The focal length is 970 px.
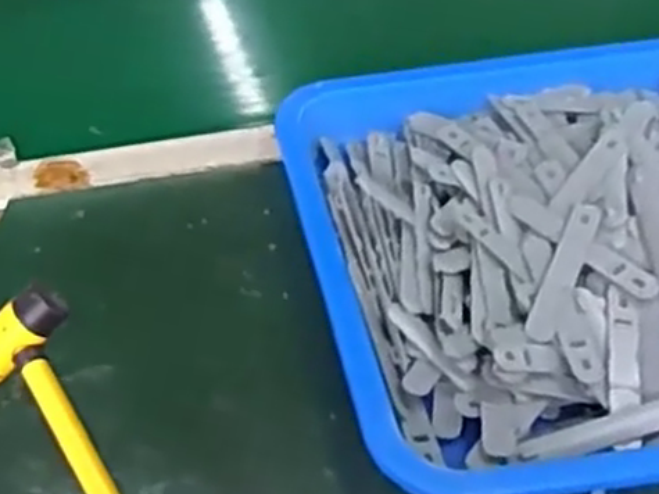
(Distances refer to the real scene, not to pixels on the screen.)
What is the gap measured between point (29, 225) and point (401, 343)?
253 millimetres

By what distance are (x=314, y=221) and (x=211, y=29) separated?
41.60 inches

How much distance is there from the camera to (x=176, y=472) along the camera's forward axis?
1.649 feet

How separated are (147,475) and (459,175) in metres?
0.26

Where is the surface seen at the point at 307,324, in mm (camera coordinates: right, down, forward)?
(-15, 46, 580)

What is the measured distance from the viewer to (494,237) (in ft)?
1.91

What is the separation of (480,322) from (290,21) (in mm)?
1247

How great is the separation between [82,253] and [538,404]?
11.20 inches

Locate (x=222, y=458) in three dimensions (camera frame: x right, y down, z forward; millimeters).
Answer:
(-57, 113, 513)

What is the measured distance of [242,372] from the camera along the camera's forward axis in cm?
55.8

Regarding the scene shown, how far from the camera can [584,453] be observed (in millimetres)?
509

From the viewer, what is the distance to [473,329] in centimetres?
53.9

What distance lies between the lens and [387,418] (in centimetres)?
49.6

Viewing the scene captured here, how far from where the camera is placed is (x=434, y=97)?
72.9cm

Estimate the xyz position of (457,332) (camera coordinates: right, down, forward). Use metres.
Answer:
(0.065, 0.046, 0.536)

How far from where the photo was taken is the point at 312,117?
2.238ft

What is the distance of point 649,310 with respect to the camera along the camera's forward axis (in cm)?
54.9

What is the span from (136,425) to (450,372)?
170mm
